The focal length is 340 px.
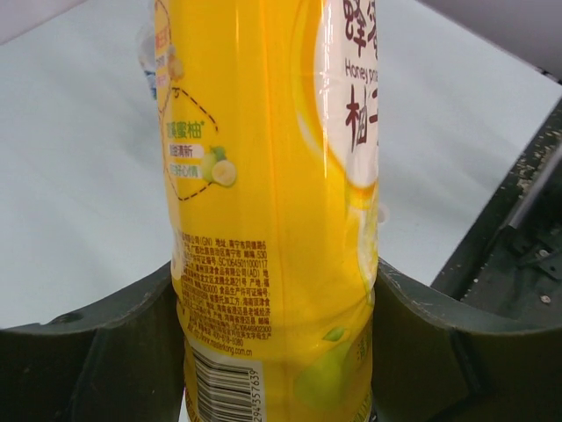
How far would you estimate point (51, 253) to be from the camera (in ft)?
1.311

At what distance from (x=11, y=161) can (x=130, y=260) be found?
8.64 inches

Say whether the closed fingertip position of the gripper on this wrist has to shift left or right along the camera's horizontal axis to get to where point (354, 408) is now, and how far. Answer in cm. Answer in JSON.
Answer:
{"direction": "right", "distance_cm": 2.2}

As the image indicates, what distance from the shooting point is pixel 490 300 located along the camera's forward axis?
0.409 metres

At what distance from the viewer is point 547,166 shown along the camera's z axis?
0.502 metres

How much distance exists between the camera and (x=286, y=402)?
3.51 inches

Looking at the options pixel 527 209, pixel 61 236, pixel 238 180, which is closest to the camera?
pixel 238 180

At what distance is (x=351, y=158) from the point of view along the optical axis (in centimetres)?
8.1

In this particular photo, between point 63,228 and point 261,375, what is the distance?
420 millimetres

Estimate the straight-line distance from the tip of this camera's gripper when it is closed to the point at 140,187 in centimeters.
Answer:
35.0

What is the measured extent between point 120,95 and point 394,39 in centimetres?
45.8

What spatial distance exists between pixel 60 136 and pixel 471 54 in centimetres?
66.4

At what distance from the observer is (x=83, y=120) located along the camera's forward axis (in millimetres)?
479

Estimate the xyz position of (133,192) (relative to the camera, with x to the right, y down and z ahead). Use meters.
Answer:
(-0.194, -0.028, 0.439)

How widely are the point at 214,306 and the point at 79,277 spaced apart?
381 millimetres

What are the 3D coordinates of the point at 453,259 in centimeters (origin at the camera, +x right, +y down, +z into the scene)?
(21.5, 5.8, 43.3)

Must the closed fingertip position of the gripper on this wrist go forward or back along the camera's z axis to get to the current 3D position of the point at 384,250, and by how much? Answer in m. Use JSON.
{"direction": "forward", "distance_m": 0.282}

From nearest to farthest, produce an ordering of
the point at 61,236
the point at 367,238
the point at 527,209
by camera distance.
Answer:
the point at 367,238, the point at 61,236, the point at 527,209

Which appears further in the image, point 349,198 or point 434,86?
point 434,86

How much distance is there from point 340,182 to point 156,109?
18.98 inches

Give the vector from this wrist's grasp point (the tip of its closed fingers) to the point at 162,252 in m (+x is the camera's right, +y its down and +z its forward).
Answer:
(-0.144, 0.029, 0.260)

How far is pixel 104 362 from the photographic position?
0.208 ft

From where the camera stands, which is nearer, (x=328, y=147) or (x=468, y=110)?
(x=328, y=147)

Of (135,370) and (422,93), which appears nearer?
(135,370)

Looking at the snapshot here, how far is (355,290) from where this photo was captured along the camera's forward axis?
0.090 meters

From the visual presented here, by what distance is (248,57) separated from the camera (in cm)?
6.8

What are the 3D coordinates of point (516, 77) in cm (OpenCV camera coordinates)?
(39.2, -22.8, 57.2)
